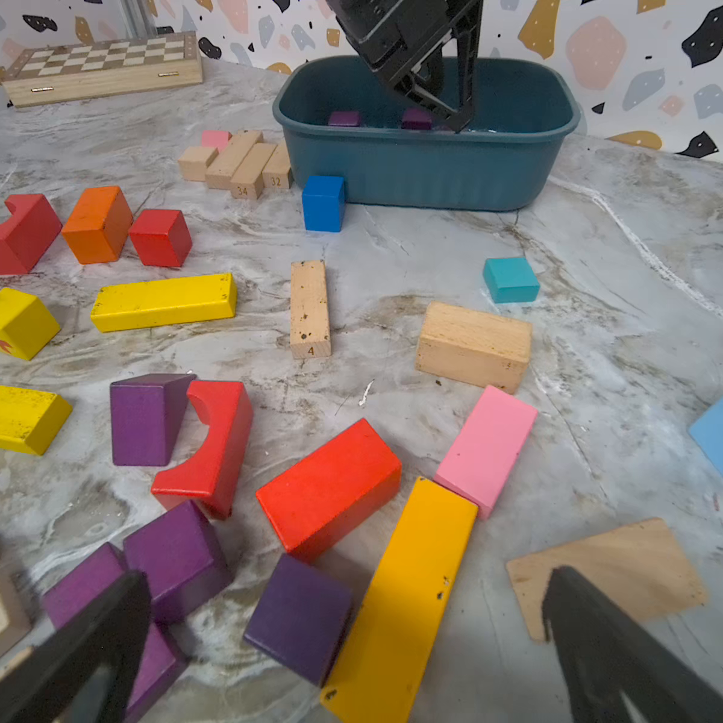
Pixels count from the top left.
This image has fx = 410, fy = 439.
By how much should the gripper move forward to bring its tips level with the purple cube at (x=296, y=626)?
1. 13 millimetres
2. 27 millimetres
2. 27 millimetres
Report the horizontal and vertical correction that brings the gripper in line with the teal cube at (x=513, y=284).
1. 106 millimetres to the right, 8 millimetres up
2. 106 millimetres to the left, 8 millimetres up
1. 106 millimetres to the right, 8 millimetres up
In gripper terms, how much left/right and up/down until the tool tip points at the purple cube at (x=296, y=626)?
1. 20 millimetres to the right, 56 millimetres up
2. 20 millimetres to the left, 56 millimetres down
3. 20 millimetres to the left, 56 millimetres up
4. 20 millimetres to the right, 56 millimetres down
2. 20 millimetres to the left, 56 millimetres down
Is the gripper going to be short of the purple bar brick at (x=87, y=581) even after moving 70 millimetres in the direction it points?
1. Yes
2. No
2. No
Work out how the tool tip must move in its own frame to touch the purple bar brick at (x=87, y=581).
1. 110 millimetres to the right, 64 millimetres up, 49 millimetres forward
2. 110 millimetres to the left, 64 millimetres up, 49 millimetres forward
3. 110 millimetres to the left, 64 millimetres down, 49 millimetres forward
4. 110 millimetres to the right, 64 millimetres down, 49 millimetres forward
3. 110 millimetres to the left, 64 millimetres down, 49 millimetres forward
